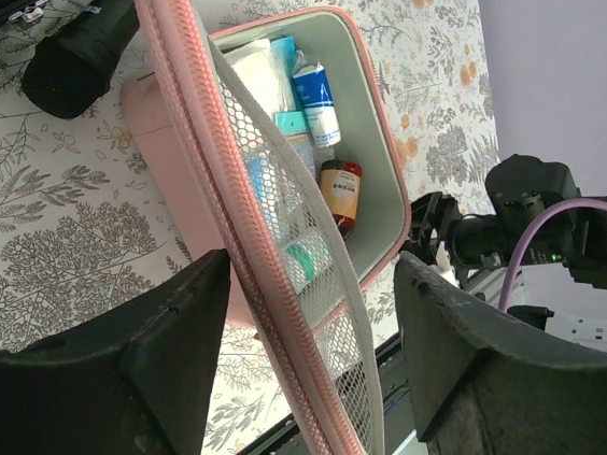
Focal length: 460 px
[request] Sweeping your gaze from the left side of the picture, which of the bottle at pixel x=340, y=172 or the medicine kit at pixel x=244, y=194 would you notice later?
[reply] the bottle
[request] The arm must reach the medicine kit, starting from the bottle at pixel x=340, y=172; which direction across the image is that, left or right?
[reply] left
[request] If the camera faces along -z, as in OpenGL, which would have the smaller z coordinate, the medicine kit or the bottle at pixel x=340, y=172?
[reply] the bottle
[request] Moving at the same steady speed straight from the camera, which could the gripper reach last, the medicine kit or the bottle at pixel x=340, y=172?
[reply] the bottle
